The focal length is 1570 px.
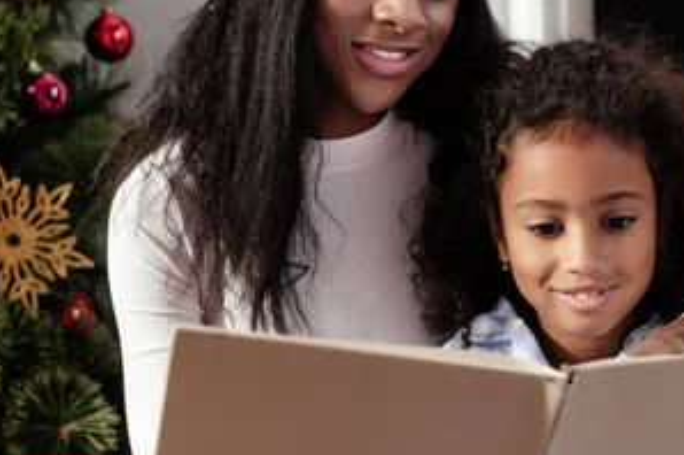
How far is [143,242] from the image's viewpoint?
4.68ft

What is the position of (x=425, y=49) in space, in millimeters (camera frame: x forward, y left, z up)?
(1464, -77, 164)

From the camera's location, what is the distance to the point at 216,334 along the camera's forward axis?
893 millimetres

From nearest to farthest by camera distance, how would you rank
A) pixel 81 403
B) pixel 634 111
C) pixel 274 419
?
pixel 274 419 < pixel 634 111 < pixel 81 403

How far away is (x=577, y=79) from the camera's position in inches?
55.6

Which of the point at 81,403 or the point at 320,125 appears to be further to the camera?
the point at 81,403

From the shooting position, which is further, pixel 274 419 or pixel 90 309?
pixel 90 309

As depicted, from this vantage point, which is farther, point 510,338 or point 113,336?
point 113,336

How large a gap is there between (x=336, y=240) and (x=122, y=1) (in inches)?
44.9

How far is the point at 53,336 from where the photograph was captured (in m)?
2.01

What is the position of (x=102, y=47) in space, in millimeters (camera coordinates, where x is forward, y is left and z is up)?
(2174, 329, 247)

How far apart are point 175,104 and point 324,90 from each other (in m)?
0.15

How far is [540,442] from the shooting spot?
38.2 inches

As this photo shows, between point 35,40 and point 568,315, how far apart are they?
0.98m

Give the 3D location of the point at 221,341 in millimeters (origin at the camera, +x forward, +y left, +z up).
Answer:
(897, 69, -65)

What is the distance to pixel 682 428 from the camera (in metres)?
1.03

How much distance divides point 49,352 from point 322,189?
618 millimetres

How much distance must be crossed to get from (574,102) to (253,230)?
1.02ft

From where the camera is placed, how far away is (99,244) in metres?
2.16

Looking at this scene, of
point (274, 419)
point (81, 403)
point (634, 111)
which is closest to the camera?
point (274, 419)

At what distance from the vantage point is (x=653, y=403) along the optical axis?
100cm

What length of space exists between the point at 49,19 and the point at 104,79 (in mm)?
179

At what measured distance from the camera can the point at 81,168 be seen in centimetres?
209
